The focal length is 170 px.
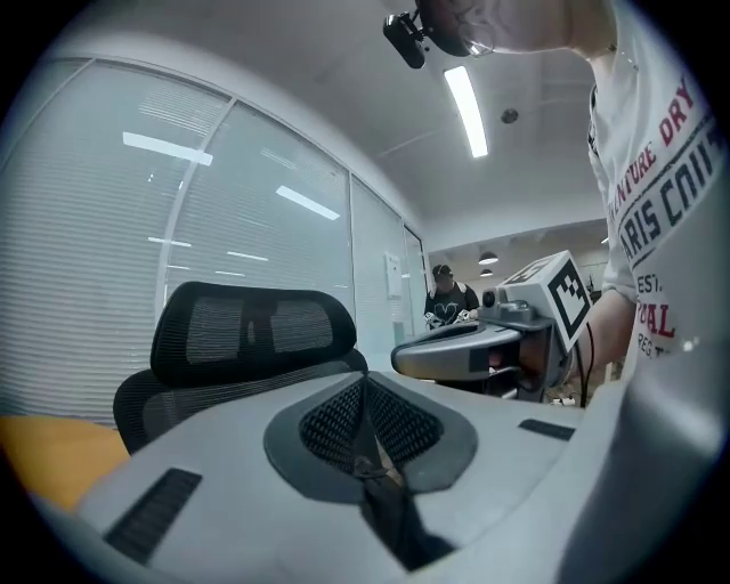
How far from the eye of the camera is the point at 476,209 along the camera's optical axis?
8.394 ft

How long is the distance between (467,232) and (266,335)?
3218 millimetres

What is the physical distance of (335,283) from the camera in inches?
42.55

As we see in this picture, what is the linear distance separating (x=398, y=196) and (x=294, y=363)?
241.0 centimetres

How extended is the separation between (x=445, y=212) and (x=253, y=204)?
10.198 feet

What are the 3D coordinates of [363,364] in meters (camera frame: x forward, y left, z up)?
(0.452, 0.004, -0.208)

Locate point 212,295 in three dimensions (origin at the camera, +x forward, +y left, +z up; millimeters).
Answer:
(229, 249, -11)

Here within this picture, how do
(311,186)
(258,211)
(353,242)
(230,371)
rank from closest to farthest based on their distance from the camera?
(230,371), (258,211), (311,186), (353,242)

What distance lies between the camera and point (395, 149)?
73.79 inches

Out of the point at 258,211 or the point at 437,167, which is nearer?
the point at 258,211

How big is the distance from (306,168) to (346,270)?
0.754 m

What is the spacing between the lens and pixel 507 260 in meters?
2.782

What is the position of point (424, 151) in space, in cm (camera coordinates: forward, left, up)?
(191.1, -82.2, 189.5)

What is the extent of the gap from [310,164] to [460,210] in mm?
2752

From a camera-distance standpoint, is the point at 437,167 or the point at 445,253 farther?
the point at 445,253

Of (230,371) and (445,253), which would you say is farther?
(445,253)

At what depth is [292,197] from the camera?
88.1cm

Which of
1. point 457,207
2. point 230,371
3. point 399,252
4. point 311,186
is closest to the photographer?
point 230,371

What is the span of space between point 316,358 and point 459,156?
2.955 m

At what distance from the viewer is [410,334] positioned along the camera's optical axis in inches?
75.05

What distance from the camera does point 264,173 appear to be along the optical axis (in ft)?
2.425

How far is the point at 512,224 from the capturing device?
220.7 centimetres

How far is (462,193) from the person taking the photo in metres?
2.552
